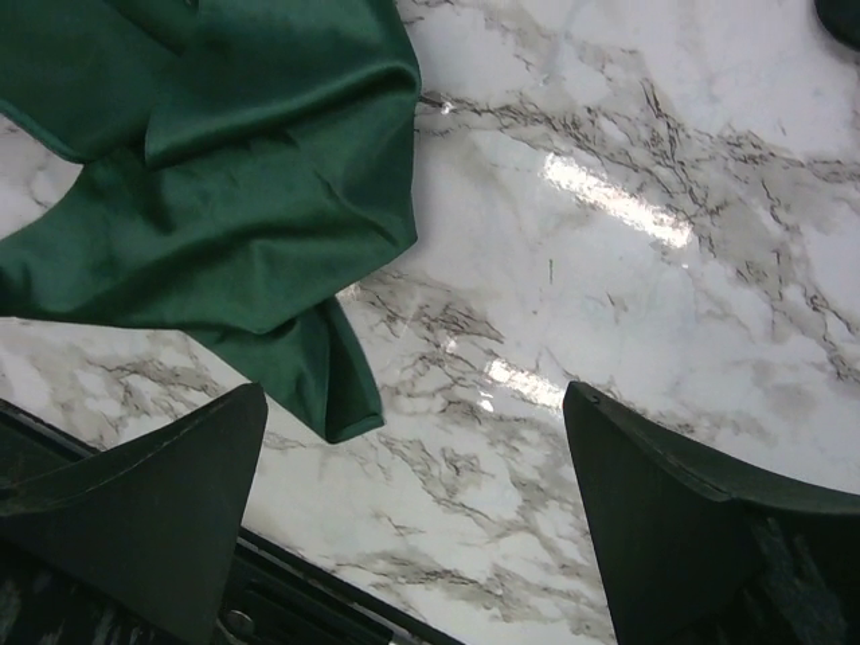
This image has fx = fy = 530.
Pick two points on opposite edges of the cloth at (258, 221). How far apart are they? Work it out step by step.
Real span ≈ 22.1 cm
Endpoints: (36, 221), (413, 221)
Apparent span = 413 − 36 = 377 px
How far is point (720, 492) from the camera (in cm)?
7.2
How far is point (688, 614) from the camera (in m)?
0.078
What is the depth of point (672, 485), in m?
0.082
